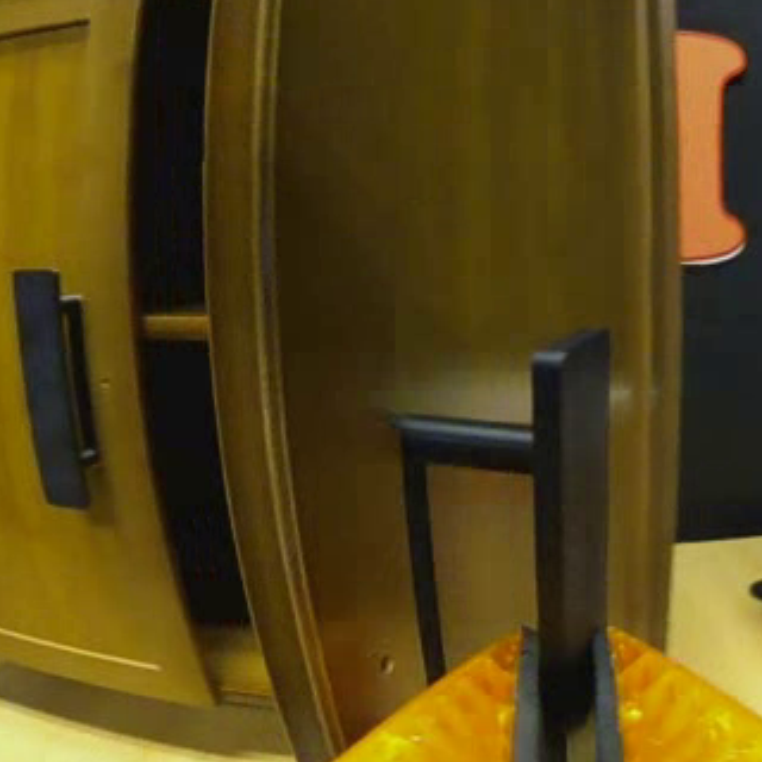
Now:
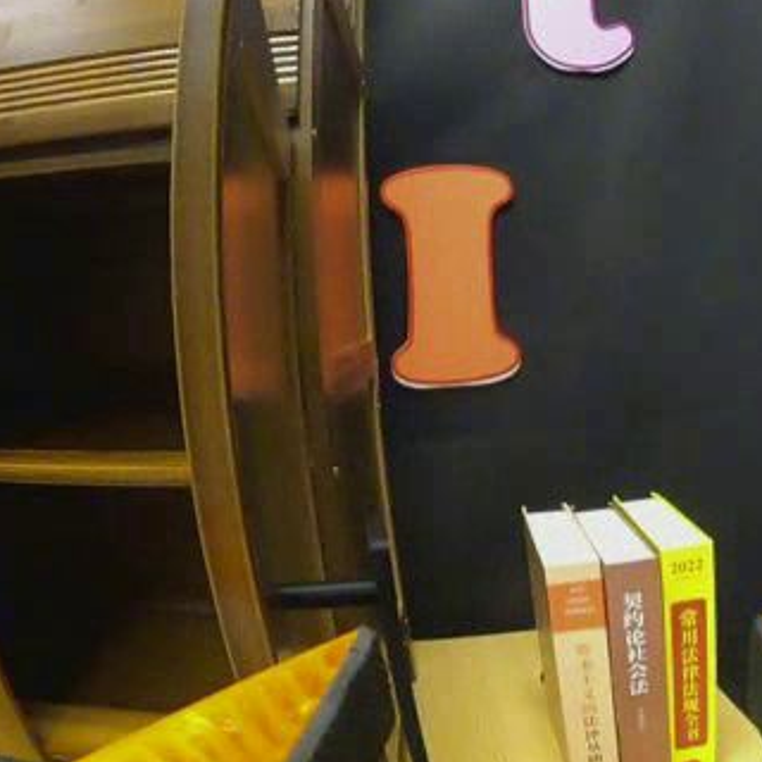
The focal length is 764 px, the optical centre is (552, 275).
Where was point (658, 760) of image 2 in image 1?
out of view
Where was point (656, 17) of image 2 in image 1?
out of view
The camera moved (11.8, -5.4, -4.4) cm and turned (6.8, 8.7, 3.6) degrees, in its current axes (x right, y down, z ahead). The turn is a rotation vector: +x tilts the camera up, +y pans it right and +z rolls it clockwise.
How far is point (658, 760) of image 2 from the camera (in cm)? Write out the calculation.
Same point in image 1: out of view, so can't triangulate
Estimated depth ~ 40.8 cm
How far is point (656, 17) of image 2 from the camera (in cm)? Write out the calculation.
Same point in image 1: out of view, so can't triangulate
Estimated depth ~ 89.3 cm
